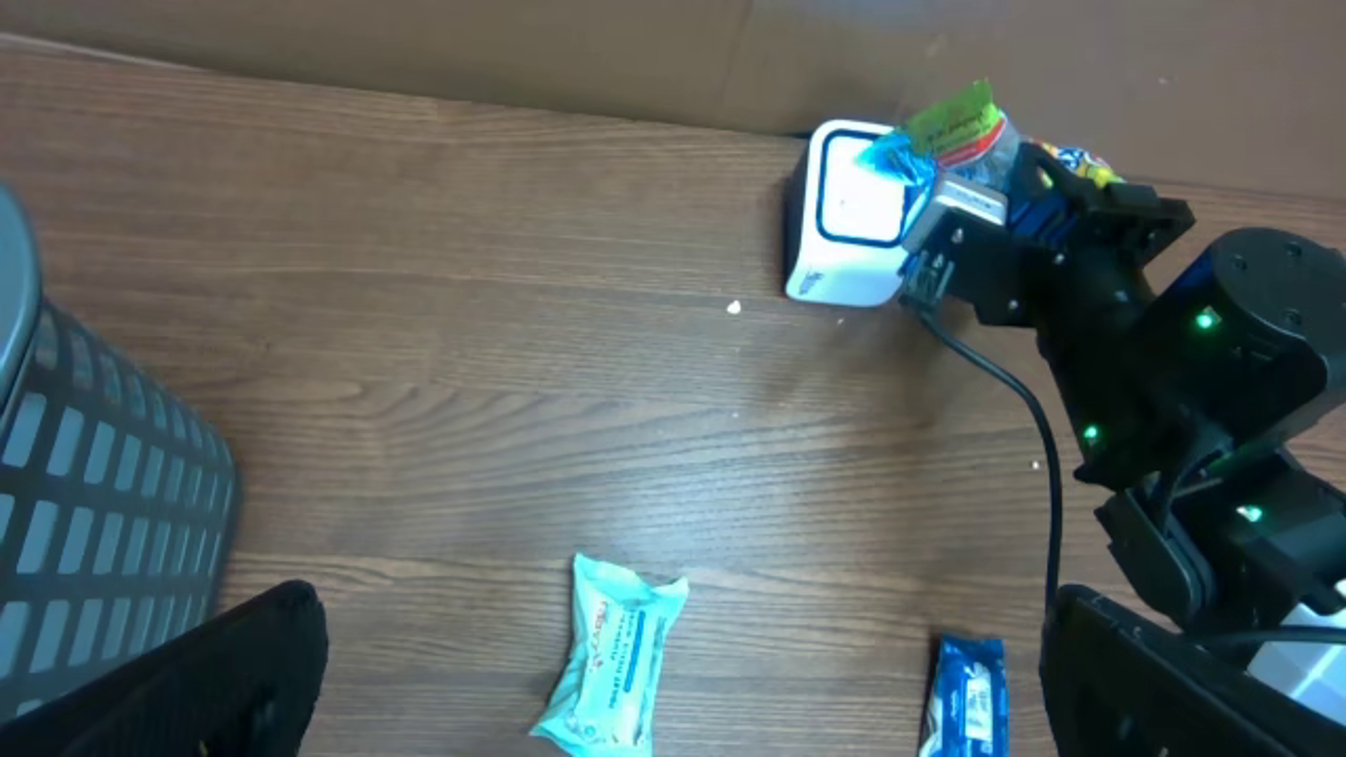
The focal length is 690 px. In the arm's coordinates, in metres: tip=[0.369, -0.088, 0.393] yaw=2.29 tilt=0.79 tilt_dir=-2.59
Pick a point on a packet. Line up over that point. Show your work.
Packet: pixel (596, 722)
Going straight down, the gripper lands at: (574, 607)
Offset right in the picture ≈ 0.016 m
Offset up in the picture ≈ -0.067 m
Picture right, in the arm's axes = (cos(yaw), sin(yaw)) = (cos(2.29), sin(2.29)) = (-0.659, 0.752)
Picture up, in the arm's axes = (-sin(yaw), cos(yaw)) = (-0.752, -0.659)
Move = offset right · picture right + offset up · picture up = 0.016 · (-0.659, 0.752) + (-0.067) · (-0.752, -0.659) = (0.040, 0.056) m
Goal = tip + move = (0.369, -0.088) + (0.040, 0.056) = (0.409, -0.032) m
Distance to move = √(0.040² + 0.056²) = 0.069 m
Lined up to begin with (within 0.02 m)? 0.069 ≥ 0.02, so no
